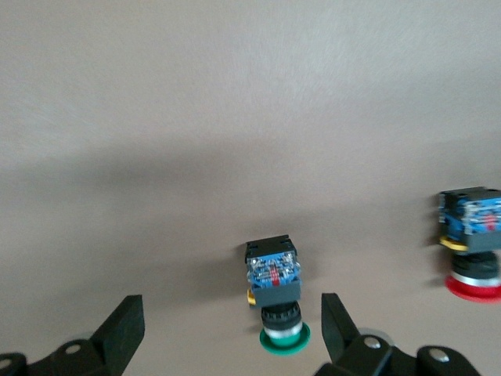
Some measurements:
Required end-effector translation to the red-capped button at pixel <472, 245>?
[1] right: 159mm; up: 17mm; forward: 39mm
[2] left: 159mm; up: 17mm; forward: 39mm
1
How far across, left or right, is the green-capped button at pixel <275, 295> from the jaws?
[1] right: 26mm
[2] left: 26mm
1
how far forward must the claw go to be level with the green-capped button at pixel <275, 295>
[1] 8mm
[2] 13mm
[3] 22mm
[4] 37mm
4
